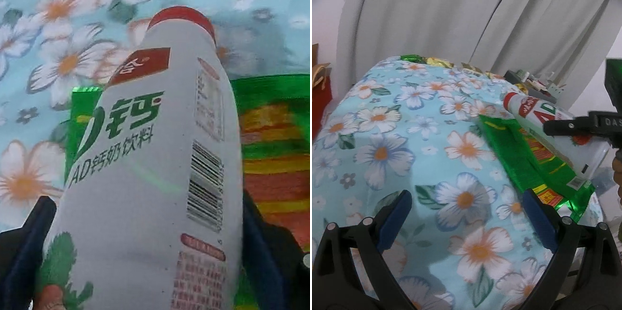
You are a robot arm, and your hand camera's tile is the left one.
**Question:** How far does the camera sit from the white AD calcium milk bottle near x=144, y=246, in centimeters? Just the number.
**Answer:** 7.5

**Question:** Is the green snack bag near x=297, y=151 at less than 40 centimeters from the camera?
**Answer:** Yes.

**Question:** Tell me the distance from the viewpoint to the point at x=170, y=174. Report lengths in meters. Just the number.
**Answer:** 0.085

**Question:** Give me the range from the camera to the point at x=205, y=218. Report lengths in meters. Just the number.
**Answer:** 0.084

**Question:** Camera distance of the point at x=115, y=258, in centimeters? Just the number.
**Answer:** 7.4

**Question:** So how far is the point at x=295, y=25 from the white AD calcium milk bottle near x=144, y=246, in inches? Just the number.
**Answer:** 8.2

